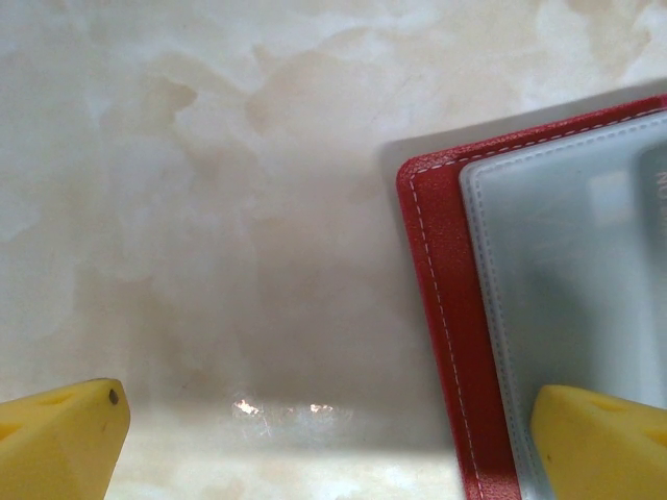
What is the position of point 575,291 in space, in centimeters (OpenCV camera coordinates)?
(5.6, 0.8, 9.1)

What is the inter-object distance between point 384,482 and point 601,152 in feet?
0.311

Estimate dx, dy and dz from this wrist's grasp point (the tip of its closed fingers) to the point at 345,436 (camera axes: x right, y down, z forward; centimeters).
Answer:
(0.4, 1.3, 1.2)

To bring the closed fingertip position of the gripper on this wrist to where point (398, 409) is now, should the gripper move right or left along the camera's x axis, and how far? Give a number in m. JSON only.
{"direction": "right", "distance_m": 0.017}

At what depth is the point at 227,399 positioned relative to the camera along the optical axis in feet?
0.346

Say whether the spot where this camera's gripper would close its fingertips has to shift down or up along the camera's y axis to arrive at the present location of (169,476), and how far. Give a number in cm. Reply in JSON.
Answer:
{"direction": "down", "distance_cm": 2.6}

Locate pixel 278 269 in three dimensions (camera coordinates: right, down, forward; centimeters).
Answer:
(-1.2, 0.4, 10.0)

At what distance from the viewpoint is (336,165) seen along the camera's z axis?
0.315 ft

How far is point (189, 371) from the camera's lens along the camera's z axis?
0.344ft

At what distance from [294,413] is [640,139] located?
0.101m

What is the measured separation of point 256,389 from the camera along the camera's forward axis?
0.344 feet

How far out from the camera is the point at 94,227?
0.101m

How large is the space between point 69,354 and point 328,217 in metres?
0.077

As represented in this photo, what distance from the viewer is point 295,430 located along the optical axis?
106 mm

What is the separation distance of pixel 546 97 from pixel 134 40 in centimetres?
9.5

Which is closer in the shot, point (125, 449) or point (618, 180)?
point (618, 180)

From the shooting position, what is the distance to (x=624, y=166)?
86 mm

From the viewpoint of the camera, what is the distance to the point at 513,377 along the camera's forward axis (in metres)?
0.096

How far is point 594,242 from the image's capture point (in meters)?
0.089

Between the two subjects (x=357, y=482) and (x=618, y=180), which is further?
(x=357, y=482)

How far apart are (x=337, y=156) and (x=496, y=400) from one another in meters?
0.070

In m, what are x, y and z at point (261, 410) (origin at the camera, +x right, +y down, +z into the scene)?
(-0.017, 0.041, 0.106)

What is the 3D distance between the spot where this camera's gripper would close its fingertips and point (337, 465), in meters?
0.025

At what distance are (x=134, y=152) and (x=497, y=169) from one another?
0.084 metres
